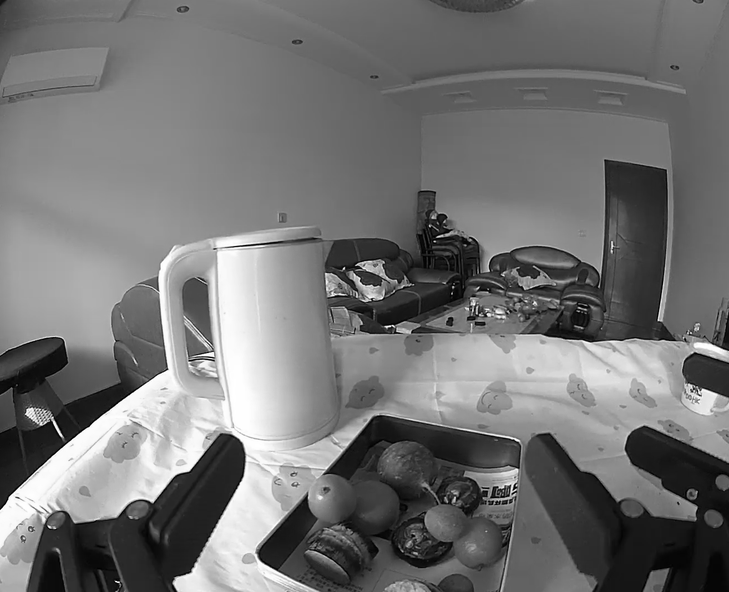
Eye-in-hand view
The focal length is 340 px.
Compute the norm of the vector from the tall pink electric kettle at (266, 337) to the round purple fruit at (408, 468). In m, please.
0.18
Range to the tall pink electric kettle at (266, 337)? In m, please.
0.32
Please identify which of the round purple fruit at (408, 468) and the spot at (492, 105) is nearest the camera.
round purple fruit at (408, 468)
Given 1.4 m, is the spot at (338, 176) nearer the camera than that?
No
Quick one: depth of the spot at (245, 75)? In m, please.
2.37
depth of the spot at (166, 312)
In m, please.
0.29
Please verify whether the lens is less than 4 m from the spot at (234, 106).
Yes
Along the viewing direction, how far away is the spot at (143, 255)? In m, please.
1.97
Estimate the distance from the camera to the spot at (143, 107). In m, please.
1.76
